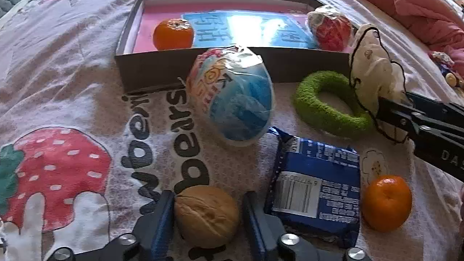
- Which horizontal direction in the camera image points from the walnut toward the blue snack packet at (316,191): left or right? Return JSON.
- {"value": "right"}
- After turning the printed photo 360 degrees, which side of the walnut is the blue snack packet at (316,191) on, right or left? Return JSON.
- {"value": "right"}
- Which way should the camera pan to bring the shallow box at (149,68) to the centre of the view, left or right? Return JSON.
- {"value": "left"}
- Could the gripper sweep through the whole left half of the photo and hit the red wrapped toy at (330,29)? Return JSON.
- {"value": "no"}
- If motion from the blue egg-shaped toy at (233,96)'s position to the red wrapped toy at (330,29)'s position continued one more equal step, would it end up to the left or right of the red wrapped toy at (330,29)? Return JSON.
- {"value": "right"}
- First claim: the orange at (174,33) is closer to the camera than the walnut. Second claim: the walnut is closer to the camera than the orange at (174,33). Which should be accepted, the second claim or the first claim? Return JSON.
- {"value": "the second claim"}
